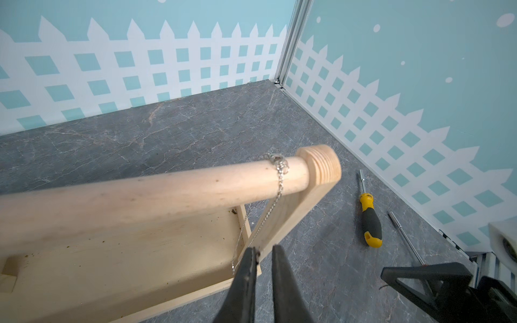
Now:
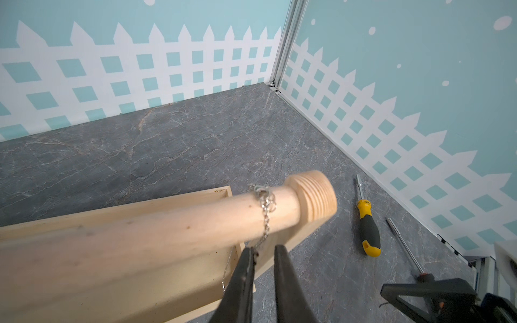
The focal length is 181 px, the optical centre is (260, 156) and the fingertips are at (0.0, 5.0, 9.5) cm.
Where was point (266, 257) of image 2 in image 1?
[276, 228]
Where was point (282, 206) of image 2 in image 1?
[294, 170]
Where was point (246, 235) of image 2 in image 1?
[263, 192]
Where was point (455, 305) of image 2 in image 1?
[451, 286]
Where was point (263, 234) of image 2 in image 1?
[277, 193]
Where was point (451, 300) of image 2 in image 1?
[447, 281]
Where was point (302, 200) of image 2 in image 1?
[311, 166]
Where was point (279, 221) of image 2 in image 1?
[291, 183]
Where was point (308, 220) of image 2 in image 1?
[316, 183]
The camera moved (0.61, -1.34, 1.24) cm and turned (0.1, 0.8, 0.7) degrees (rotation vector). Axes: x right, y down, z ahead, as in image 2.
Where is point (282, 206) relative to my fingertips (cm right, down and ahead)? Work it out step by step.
Match in image 1: (294, 170)
Lens distortion: small
Corrected for the turn = (294, 170) rotated by (-0.1, -0.8, -0.7) degrees = (292, 170)
Shift in y = 170 − 206 = -36 px
Pixels from centre = 170 − 156 = 14 px
Depth = (focal length × move down − pixels from centre × move ahead) / shift = (181 × (-1.34) − 14 × 1.24) / (-36) = (-242.54 − 17.36) / (-36) = -259.9 / (-36) = 7.2 cm
Right of the camera = (x − centre x) × depth / focal length = (282 − 260) × 7.2 / 181 = 0.9 cm
Down from the camera = (y − centre y) × depth / focal length = (206 − 156) × 7.2 / 181 = 2.0 cm
Offset = (right, down, depth) − fingertips = (0.9, 2.0, 7.2) − (0.0, 5.0, 9.5) = (0.9, -3.0, -2.3) cm
Would closing now pinch that exact spot? no
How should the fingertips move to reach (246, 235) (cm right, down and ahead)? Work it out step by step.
Match in image 1: (263, 192)
Lens distortion: small
Corrected for the turn = (263, 192) rotated by (-0.1, -0.8, -0.7) degrees = (261, 192)
Shift in y = 192 − 235 = -43 px
Pixels from centre = 192 − 156 = 36 px
Depth = (focal length × move down − pixels from centre × move ahead) / shift = (181 × (-1.34) − 36 × 1.24) / (-43) = (-242.54 − 44.64) / (-43) = -287.18 / (-43) = 6.7 cm
Right of the camera ≈ -0.5 cm
Down from the camera ≈ 2.7 cm
Offset = (right, down, depth) − fingertips = (-0.5, 2.7, 6.7) − (0.0, 5.0, 9.5) = (-0.5, -2.3, -2.8) cm
Would closing now pinch that exact spot? no
